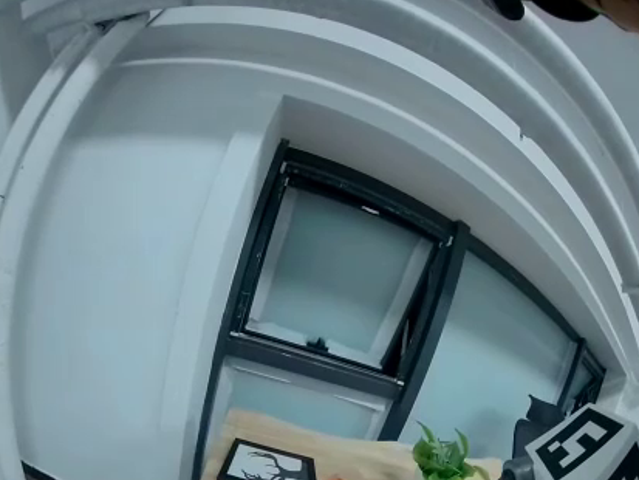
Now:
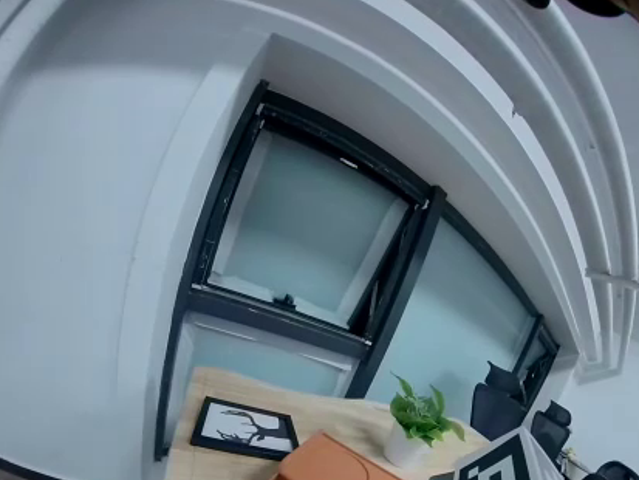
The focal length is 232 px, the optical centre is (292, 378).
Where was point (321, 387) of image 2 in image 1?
[353, 428]
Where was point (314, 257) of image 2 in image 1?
[345, 302]
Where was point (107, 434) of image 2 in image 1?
[148, 464]
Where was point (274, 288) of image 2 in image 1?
[307, 333]
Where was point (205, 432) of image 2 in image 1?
[230, 471]
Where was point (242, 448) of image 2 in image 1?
out of view
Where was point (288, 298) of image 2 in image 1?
[321, 341]
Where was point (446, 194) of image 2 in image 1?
[469, 228]
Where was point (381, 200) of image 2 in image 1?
[406, 242]
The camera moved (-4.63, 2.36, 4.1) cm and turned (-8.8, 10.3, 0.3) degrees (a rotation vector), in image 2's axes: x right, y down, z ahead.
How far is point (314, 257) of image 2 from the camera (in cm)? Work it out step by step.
Same point in image 1: (345, 302)
Lens distortion: too large to triangulate
Depth ≈ 104.6 cm
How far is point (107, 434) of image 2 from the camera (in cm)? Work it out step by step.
Same point in image 1: (148, 464)
Lens distortion: too large to triangulate
Depth ≈ 68.4 cm
